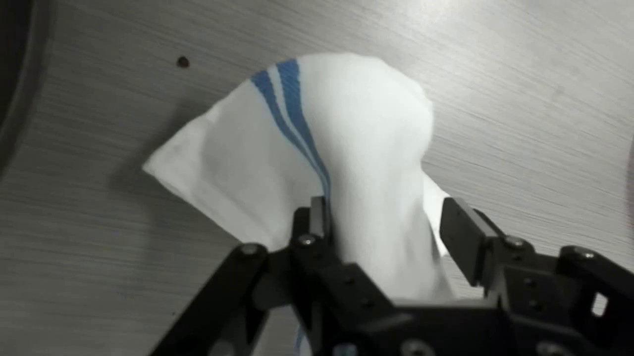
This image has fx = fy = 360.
Operator: What's the depth to the towel at (366, 134), in cm?
Robot: 15.1
Operator: what is distance of the point at (180, 250) to the camera
Report lengths in cm.
Robot: 20.2
Operator: Which is closer: the point at (523, 253), the point at (473, 120)?
Robot: point at (523, 253)
Operator: What's the distance from my viewpoint to the point at (587, 267), in cm?
Robot: 11.2
Operator: Using depth, how far is the point at (488, 108) from the towel at (366, 134), in cm?
Robot: 15.1
Operator: What's the distance between the point at (161, 20) and the point at (473, 120), in cm?
Robot: 20.5
Operator: How far away does the point at (232, 168) sit from the point where this was shot, in cm?
Robot: 17.4
